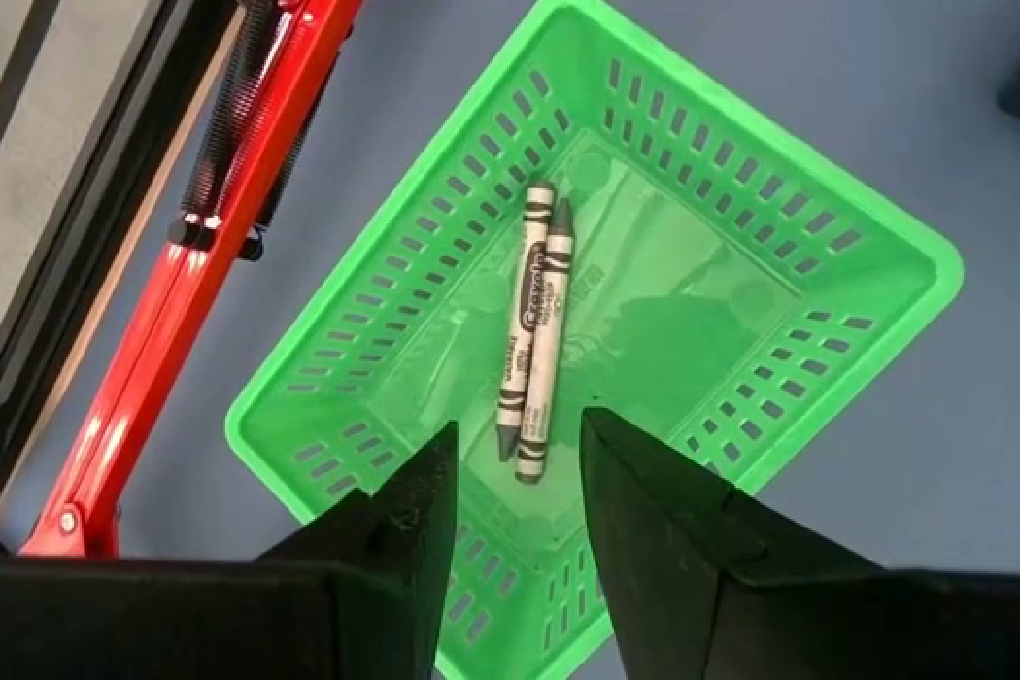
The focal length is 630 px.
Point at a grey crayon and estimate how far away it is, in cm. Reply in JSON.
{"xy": [558, 245], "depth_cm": 19.9}
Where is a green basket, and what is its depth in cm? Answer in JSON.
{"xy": [762, 280], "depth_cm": 18.9}
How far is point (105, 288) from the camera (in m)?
0.265
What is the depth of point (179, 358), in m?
0.202
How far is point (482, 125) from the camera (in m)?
0.166
